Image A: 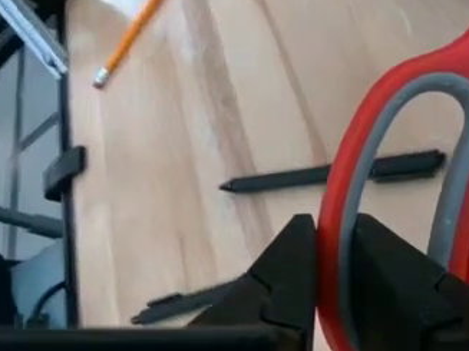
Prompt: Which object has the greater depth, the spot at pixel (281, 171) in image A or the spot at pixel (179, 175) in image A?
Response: spot at pixel (179, 175) in image A

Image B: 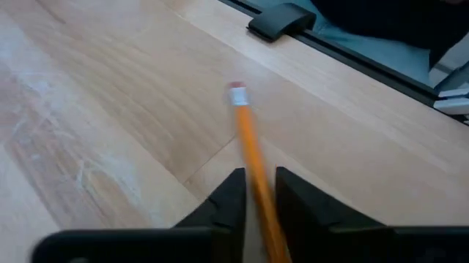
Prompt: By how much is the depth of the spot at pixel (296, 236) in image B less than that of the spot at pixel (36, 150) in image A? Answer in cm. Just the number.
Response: 233.2

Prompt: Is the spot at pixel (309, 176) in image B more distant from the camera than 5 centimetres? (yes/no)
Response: Yes.

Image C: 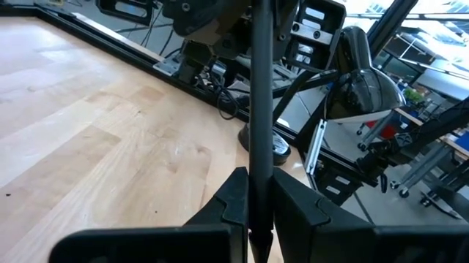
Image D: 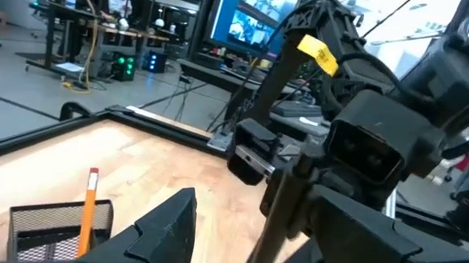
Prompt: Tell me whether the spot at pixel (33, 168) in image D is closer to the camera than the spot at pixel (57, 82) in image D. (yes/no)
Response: Yes.

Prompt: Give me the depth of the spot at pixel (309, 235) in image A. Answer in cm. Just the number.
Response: 9.1

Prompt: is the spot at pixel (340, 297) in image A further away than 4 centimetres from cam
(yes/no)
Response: Yes.

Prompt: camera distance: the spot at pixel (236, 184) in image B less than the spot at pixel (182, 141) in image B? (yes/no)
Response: Yes.

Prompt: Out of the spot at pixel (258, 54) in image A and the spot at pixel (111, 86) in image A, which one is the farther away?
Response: spot at pixel (111, 86) in image A

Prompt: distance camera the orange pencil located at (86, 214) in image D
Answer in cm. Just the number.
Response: 22.5

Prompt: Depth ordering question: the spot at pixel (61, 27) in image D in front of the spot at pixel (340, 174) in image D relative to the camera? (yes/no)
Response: No.

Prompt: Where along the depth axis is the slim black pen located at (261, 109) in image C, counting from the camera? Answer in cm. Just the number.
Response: 9.8

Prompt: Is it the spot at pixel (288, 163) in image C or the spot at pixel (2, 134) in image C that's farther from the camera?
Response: spot at pixel (288, 163) in image C

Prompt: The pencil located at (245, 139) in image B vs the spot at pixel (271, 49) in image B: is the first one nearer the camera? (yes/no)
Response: Yes.

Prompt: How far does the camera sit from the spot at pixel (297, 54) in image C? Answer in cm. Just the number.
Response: 19.9

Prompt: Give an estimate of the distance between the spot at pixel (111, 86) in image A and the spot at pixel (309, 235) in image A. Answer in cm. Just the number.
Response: 37.2

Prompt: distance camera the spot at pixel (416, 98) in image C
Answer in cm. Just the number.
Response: 442.0

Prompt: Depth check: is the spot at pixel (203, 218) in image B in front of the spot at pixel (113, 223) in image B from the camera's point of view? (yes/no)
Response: Yes.

